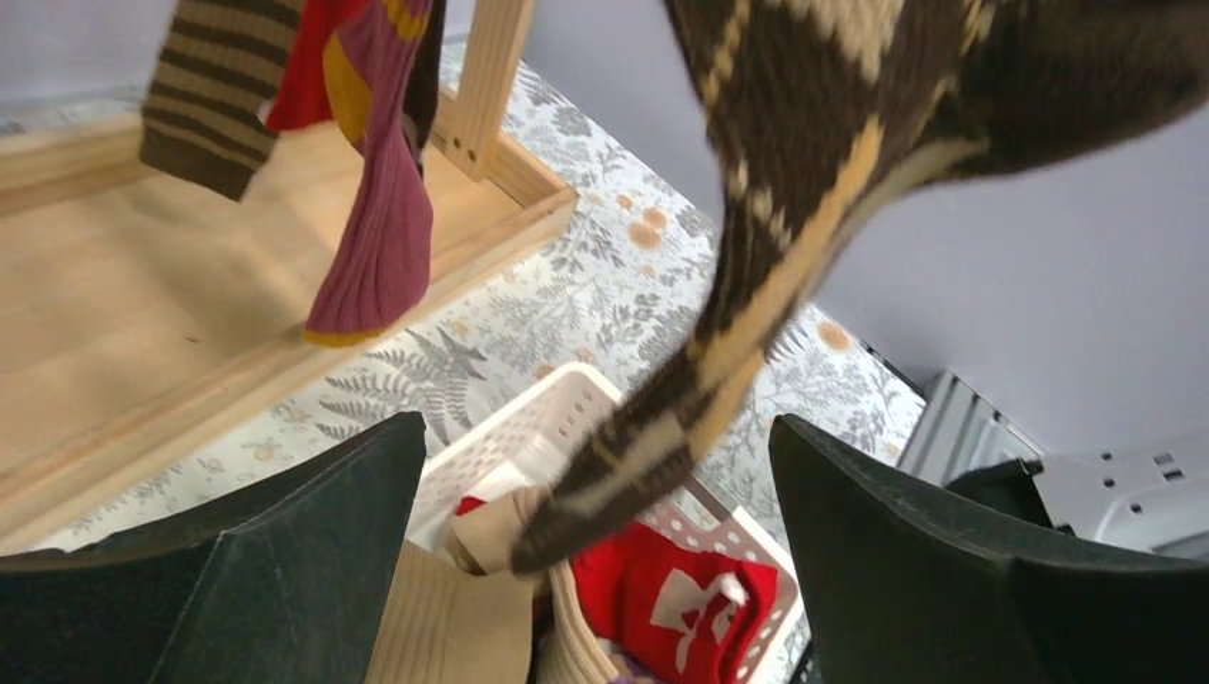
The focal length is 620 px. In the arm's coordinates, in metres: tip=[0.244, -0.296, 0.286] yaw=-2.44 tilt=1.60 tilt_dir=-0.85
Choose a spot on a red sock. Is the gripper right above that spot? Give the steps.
Red sock: pixel (660, 590)
Where the gripper would land: (458, 647)
Offset right in the image: about 0.124 m
Offset up in the image: about 0.057 m
Image right, in the arm's axes = (cos(yaw), sin(yaw)) = (cos(-2.44), sin(-2.44)) = (-0.764, -0.645)
Image up, in the arm's axes = (-sin(yaw), cos(yaw)) = (0.645, -0.764)
Move = offset right * image right + offset up * image up = 0.124 * (-0.764, -0.645) + 0.057 * (0.645, -0.764) = (-0.058, -0.124) m
New position = tip + move = (0.244, -0.296) + (-0.058, -0.124) = (0.186, -0.420) m
Length of the move = sqrt((-0.058)^2 + (-0.124)^2) = 0.137 m
Lined up (within 0.02 m)? 0.137 >= 0.02, so no
